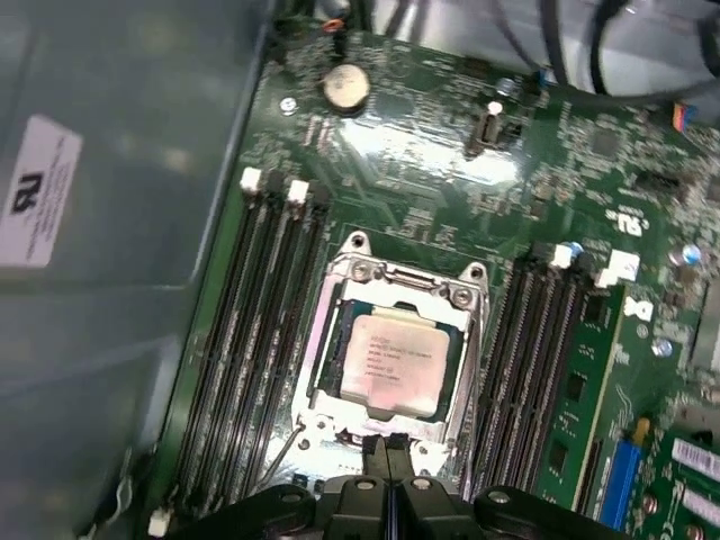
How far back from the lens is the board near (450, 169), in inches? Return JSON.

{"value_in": 8.1}

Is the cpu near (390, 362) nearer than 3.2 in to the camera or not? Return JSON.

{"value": false}

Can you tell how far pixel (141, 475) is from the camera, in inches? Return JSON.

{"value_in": 7.6}

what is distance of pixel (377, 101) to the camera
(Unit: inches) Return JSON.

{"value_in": 8.1}

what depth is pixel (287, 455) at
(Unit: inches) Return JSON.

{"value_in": 7.9}

